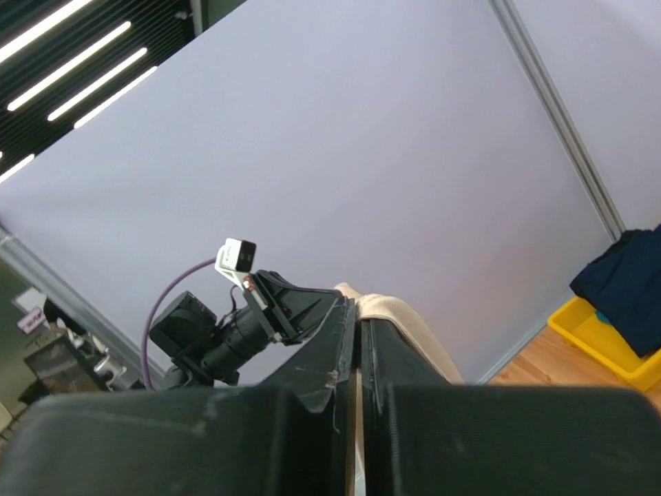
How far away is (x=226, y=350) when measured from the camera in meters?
0.573

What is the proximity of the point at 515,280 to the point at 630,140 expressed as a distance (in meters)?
0.396

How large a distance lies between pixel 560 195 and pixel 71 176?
1.038 metres

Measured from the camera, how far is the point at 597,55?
818 millimetres

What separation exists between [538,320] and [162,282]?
88.7 cm

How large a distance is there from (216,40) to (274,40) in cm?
10.2

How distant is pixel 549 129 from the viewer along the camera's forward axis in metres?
1.002

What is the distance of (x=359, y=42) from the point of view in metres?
0.857

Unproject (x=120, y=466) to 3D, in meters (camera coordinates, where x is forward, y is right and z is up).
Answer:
(0.032, -0.015, -0.015)

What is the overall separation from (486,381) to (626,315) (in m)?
0.351

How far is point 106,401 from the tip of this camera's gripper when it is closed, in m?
0.118

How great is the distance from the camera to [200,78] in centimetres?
80.3

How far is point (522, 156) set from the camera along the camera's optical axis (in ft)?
3.273

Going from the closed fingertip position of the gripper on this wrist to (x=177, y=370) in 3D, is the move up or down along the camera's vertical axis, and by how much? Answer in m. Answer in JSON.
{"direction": "down", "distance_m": 0.141}

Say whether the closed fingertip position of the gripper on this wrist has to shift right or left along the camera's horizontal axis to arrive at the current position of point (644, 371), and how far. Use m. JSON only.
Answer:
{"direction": "right", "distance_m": 0.529}

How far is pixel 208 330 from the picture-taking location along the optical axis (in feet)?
1.876

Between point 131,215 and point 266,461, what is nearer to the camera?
point 266,461

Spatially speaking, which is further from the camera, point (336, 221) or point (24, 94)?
point (24, 94)

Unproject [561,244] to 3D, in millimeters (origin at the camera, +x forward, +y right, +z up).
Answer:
(1076, 583, 8)

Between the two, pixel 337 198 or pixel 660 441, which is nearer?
pixel 660 441

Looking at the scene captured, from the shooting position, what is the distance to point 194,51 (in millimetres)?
790

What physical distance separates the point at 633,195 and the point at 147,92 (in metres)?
1.062

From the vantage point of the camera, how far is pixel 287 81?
33.07 inches

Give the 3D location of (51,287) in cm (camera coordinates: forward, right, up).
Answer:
(80.3, -48.2, -6.9)

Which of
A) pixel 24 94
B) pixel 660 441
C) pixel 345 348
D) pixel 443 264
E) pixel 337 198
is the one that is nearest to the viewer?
pixel 660 441

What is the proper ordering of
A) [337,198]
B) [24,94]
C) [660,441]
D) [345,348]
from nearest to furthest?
[660,441]
[345,348]
[337,198]
[24,94]

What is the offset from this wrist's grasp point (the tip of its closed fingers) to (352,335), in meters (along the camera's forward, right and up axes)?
(-0.046, -0.005, -0.004)
